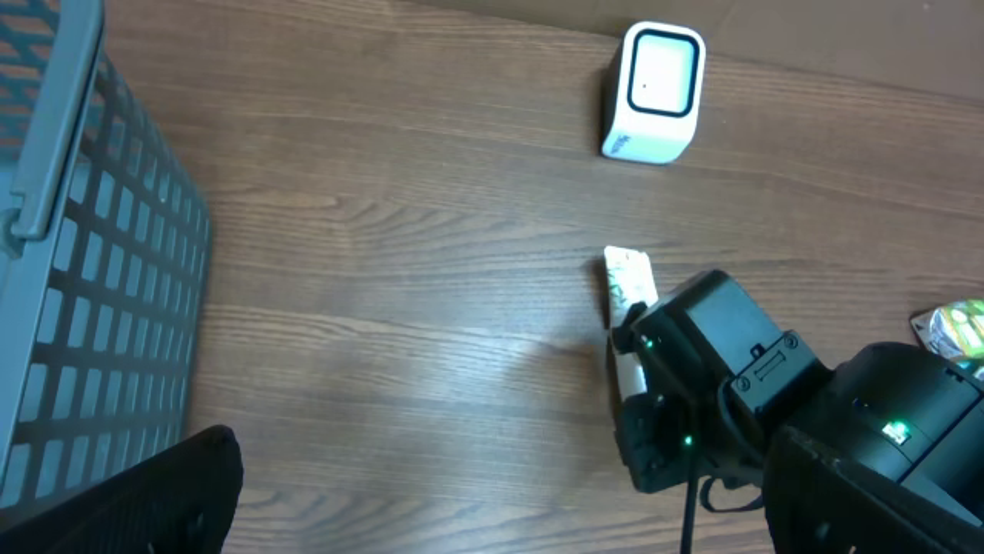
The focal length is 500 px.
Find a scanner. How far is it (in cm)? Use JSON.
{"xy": [660, 90], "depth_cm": 51.3}
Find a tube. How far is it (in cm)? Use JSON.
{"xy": [631, 285], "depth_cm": 50.7}
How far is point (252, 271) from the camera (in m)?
0.489
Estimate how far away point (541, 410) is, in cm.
49.6
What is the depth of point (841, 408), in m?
0.216
